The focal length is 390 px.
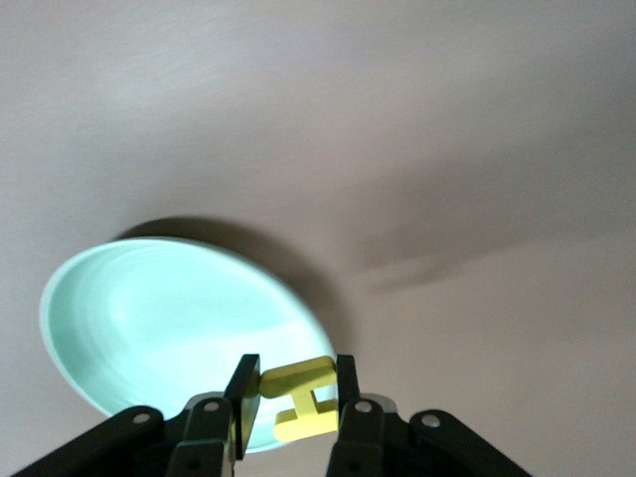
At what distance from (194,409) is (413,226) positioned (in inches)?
6.04

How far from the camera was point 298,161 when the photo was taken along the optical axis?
211 millimetres

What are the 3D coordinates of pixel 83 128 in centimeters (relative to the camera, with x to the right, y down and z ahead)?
(-13.3, -6.4, 21.4)

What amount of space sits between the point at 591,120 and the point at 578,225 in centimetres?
5.7

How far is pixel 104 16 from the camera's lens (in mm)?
186

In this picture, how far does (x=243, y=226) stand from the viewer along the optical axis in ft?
0.767

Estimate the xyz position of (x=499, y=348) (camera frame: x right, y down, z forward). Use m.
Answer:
(0.121, 0.072, 0.260)

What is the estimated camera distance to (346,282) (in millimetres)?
247

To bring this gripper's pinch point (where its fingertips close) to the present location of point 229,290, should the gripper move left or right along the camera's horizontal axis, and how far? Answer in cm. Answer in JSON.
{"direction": "left", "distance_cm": 5.0}

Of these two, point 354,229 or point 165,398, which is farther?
point 165,398

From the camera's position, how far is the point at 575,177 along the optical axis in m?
0.200

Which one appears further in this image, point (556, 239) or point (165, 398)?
point (165, 398)

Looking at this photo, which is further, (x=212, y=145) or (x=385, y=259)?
(x=385, y=259)

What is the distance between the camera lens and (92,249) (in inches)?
8.67

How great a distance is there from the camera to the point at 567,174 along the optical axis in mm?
200

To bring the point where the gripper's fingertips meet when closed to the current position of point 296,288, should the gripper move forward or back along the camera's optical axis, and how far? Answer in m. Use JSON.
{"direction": "forward", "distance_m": 0.088}

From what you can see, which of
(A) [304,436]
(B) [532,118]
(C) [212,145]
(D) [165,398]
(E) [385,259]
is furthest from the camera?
(D) [165,398]

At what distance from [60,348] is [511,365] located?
0.321 metres

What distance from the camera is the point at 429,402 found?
29.3 cm

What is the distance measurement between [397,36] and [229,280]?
0.168 m

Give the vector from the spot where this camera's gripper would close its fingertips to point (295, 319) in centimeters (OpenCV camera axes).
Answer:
(-0.6, -1.2, 8.7)

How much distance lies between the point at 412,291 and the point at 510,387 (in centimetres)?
11.2

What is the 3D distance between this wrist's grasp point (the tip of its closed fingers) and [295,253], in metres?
0.094

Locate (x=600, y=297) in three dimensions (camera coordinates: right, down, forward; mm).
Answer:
(171, 34, 233)

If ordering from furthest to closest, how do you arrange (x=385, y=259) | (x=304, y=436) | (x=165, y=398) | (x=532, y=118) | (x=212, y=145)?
(x=165, y=398), (x=385, y=259), (x=212, y=145), (x=532, y=118), (x=304, y=436)

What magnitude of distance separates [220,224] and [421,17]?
6.04 inches

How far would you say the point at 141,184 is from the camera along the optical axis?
0.228 metres
